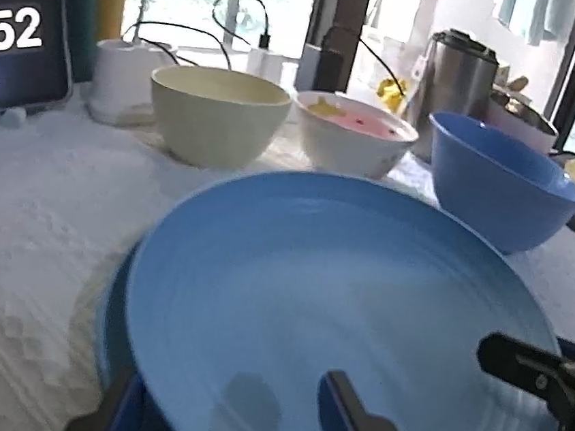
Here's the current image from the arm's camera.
- After a vertical flip (top swapped with bottom), which half of the image would the part of the big blue bowl at x=503, y=185 be in, right or left?
= right
- Would a person facing the camera need to reach to their right to get the big blue bowl at x=503, y=185?
= no
